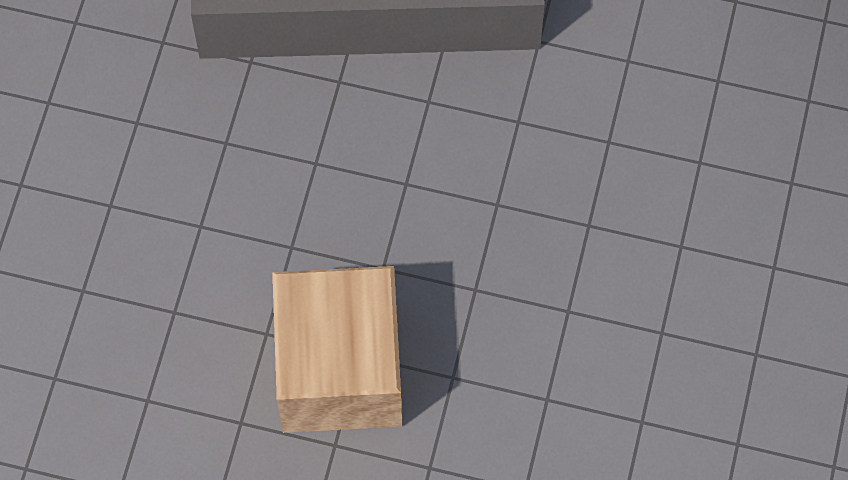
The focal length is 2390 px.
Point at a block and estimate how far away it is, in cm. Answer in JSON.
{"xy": [337, 349], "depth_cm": 64.0}
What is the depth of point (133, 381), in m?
0.67
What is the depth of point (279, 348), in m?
0.64
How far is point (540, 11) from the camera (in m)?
0.69
